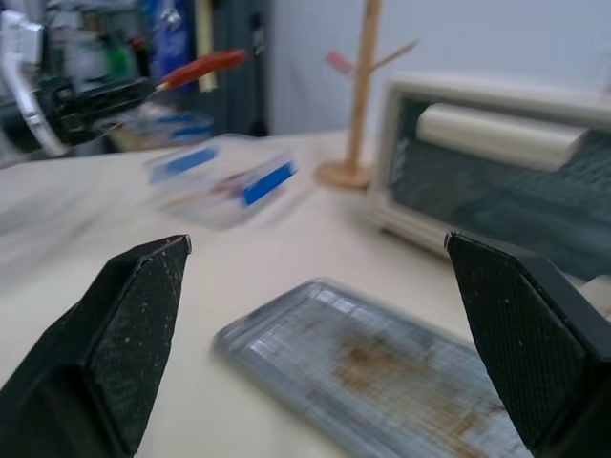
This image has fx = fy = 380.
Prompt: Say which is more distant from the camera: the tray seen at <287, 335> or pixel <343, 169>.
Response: pixel <343, 169>

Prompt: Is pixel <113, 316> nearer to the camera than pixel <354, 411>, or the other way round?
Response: pixel <113, 316>

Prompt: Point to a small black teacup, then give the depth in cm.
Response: not in the image

